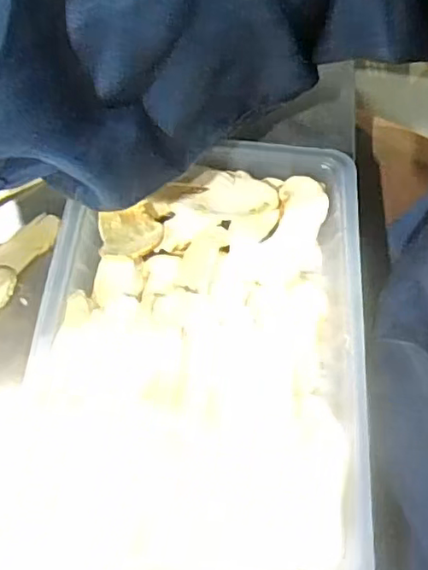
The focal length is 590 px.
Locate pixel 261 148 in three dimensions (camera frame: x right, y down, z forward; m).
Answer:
(0.026, -0.076, 0.317)

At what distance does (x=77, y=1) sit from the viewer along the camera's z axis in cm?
19.5

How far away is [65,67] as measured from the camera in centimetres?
19.9

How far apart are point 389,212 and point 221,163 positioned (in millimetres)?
177

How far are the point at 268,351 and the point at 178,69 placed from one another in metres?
0.134

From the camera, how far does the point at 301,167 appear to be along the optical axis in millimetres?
319

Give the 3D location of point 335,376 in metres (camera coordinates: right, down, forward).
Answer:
(0.059, 0.042, 0.288)

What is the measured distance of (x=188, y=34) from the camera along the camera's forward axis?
217 millimetres

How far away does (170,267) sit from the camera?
301 millimetres

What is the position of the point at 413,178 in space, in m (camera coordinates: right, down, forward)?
(0.154, -0.082, 0.435)

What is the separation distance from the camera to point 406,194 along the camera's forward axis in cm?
43.4

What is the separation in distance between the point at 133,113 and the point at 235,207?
101mm

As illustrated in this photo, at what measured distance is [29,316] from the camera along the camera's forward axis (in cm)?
30.1

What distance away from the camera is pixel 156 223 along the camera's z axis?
306 millimetres

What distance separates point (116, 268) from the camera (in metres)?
0.296
